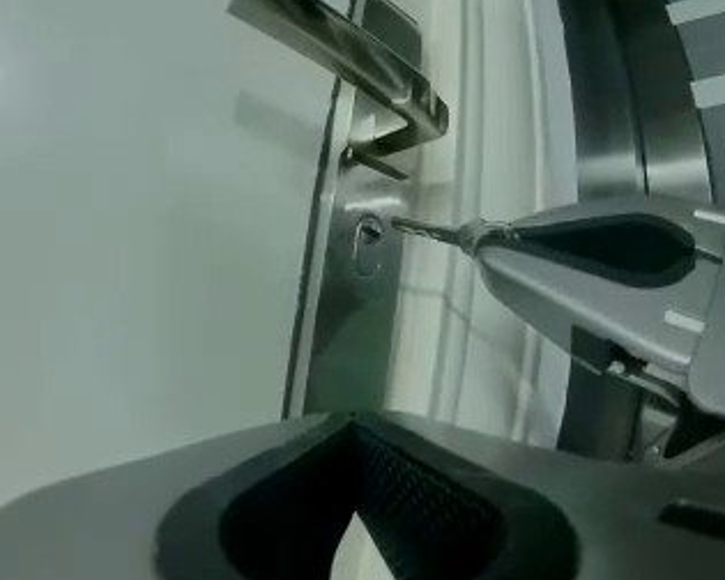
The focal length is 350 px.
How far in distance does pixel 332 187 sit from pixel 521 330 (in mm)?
185

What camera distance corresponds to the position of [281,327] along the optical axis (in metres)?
0.19

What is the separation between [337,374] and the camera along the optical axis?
0.20 metres

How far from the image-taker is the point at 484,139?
9.76 inches

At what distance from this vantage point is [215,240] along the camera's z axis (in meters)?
0.16

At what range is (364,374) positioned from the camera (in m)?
0.21

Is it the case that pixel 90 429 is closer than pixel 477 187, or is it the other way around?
pixel 90 429

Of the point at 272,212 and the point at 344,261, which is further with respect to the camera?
the point at 344,261

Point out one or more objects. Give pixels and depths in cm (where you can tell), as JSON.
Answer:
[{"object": "key", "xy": [426, 229]}, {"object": "keyhole", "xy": [367, 238], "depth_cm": 20.9}]

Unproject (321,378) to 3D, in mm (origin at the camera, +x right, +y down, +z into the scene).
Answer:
(-23, 51, 196)

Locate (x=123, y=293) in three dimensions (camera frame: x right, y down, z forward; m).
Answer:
(-0.105, 0.004, 0.135)

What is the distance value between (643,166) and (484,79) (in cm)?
35.2

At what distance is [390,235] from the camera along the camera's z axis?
0.22m

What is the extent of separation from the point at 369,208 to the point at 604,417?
0.41m

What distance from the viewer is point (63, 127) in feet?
0.36

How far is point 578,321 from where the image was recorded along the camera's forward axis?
0.11 metres

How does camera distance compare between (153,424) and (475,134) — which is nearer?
(153,424)

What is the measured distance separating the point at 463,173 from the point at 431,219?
0.04m
